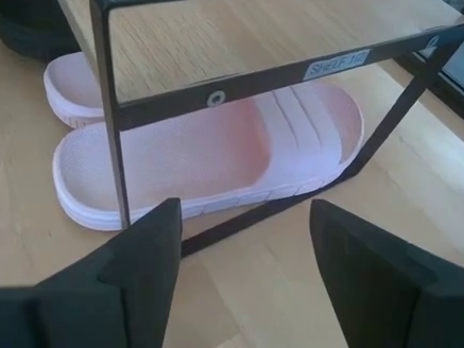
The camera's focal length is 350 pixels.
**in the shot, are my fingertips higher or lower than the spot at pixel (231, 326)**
higher

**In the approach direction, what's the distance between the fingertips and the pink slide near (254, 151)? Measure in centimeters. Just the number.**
14.4

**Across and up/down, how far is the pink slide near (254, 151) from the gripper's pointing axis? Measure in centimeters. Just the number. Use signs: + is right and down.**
(1.4, 3.0)

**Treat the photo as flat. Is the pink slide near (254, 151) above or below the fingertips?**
above

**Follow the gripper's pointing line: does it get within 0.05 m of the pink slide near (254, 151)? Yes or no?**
yes

